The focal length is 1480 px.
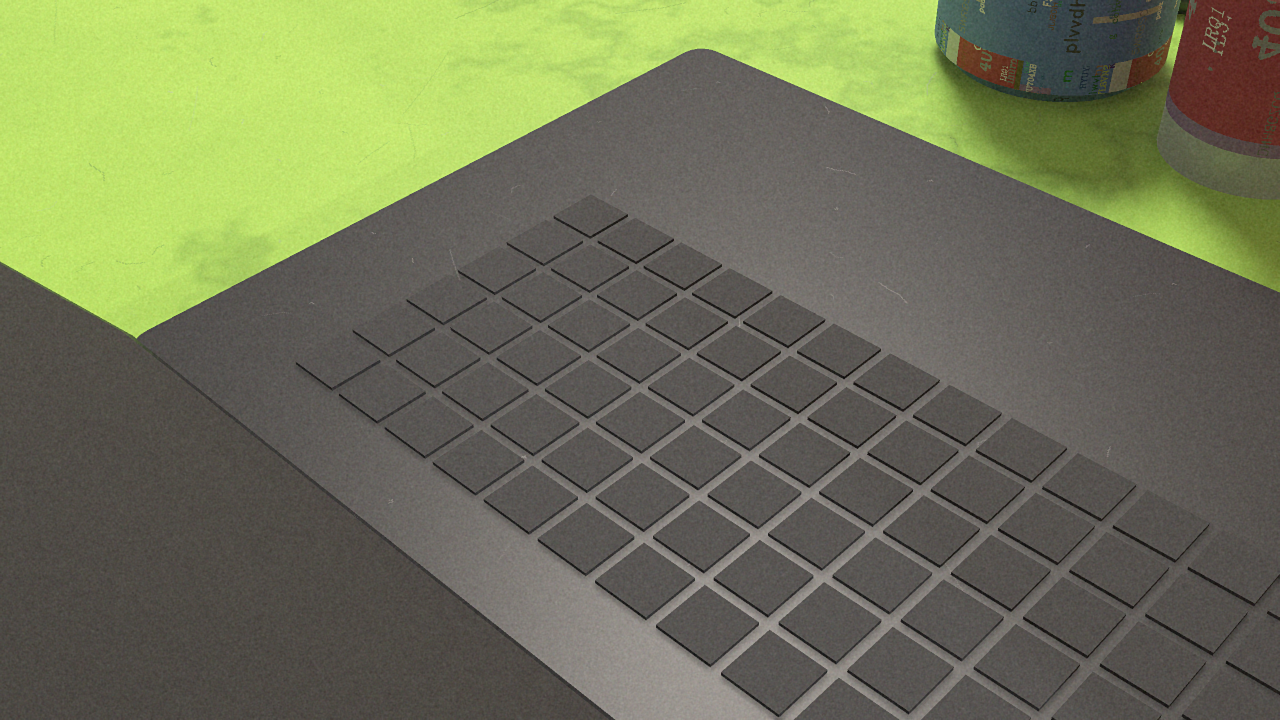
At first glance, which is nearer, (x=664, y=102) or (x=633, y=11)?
(x=664, y=102)

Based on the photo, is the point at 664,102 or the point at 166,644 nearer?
the point at 166,644

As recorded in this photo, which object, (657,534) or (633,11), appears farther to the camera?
(633,11)

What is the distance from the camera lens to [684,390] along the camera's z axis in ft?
1.265

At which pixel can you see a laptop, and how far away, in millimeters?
(660, 449), 368 millimeters

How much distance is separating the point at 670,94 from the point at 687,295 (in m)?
0.114

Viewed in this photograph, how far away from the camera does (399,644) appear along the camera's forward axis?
0.735 ft

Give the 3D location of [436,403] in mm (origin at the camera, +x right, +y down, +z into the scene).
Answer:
(-53, 11, 383)

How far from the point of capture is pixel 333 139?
0.511 metres

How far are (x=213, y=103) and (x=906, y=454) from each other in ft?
0.975

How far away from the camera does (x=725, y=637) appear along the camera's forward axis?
32.2 centimetres

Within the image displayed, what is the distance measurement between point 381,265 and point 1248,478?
241 millimetres

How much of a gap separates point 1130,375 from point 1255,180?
0.121 m

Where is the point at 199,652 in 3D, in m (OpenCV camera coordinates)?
(-0.044, 0.029, 0.148)

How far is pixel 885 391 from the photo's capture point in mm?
384

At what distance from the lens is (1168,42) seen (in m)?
0.524

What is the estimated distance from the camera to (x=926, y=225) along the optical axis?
1.457 ft

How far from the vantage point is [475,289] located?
0.422 metres
